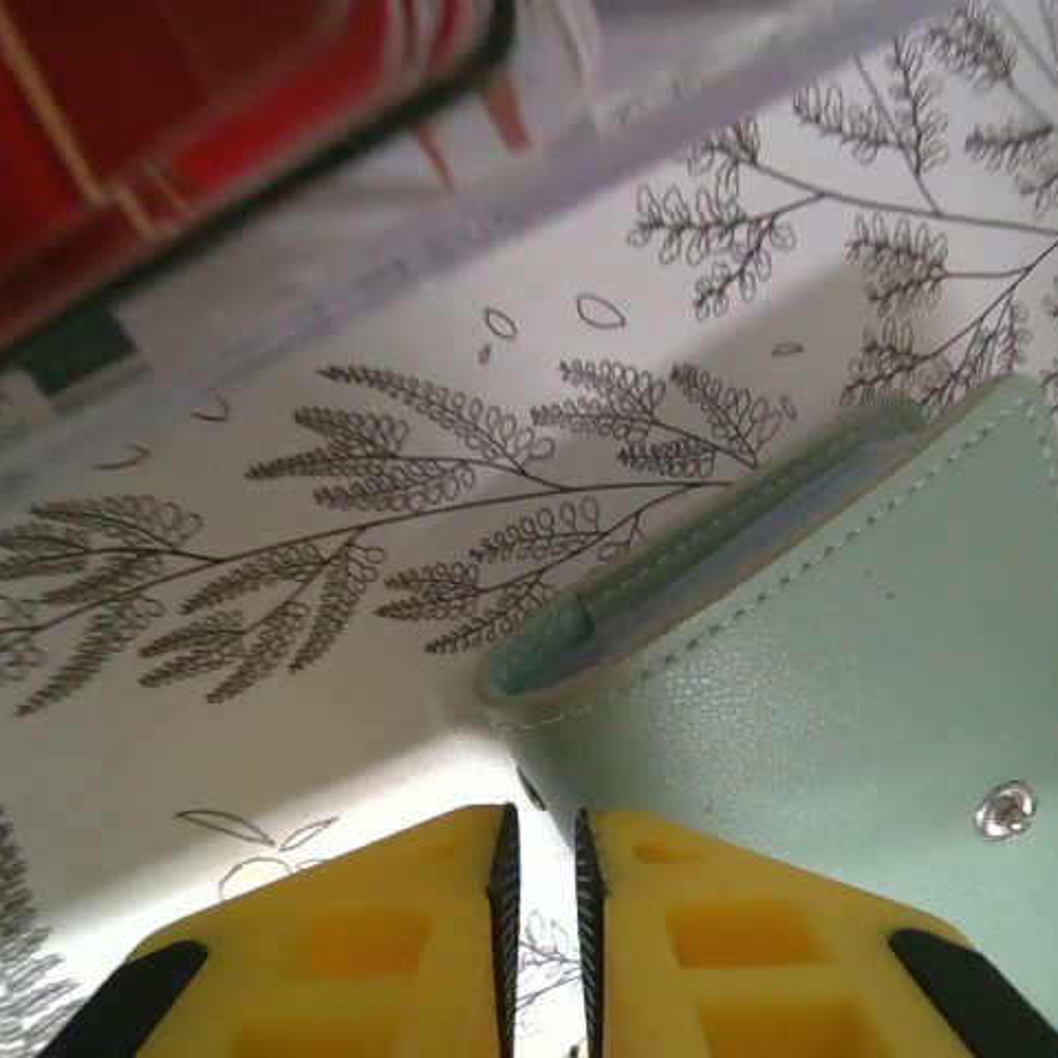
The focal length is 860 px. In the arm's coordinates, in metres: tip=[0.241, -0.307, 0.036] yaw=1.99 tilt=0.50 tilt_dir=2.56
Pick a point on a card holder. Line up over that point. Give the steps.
Card holder: pixel (865, 673)
Going straight down, the gripper lands at: (481, 767)
Gap right in the picture ≈ 0.037 m
Gap up in the picture ≈ 0.016 m
Picture right, in the arm's axes = (cos(yaw), sin(yaw)) = (cos(1.99), sin(1.99)) = (-0.407, 0.913)
Picture up, in the arm's axes = (-sin(yaw), cos(yaw)) = (-0.913, -0.407)
Move = gap right · picture right + gap up · picture up = 0.037 · (-0.407, 0.913) + 0.016 · (-0.913, -0.407) = (-0.030, 0.027) m
New position = tip + move = (0.241, -0.307) + (-0.030, 0.027) = (0.211, -0.280) m
Length of the move = √((-0.030)² + 0.027²) = 0.040 m
Lined up before moving (within 0.02 m)? 0.040 ≥ 0.02, so no
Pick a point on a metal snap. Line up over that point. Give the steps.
Metal snap: pixel (1006, 810)
Going straight down, the gripper lands at: (481, 767)
Gap right in the picture ≈ 0.062 m
Gap up in the picture ≈ -0.007 m
Picture right, in the arm's axes = (cos(yaw), sin(yaw)) = (cos(1.99), sin(1.99)) = (-0.407, 0.913)
Picture up, in the arm's axes = (-sin(yaw), cos(yaw)) = (-0.913, -0.407)
Move = gap right · picture right + gap up · picture up = 0.062 · (-0.407, 0.913) + (-0.007) · (-0.913, -0.407) = (-0.019, 0.059) m
New position = tip + move = (0.241, -0.307) + (-0.019, 0.059) = (0.222, -0.248) m
Length of the move = √((-0.019)² + 0.059²) = 0.062 m
Lined up before moving (within 0.02 m)? 0.062 ≥ 0.02, so no
